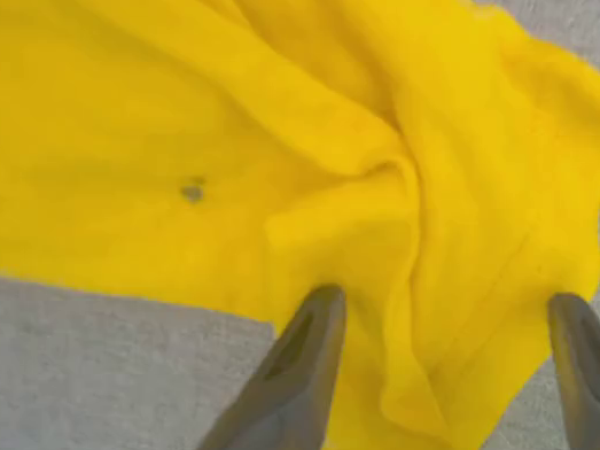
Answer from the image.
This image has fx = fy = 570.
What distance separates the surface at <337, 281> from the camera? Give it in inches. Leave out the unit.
4.2
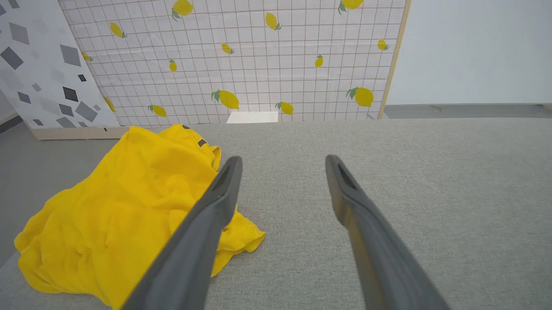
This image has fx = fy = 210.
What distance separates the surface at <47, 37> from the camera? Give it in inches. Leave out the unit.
30.8
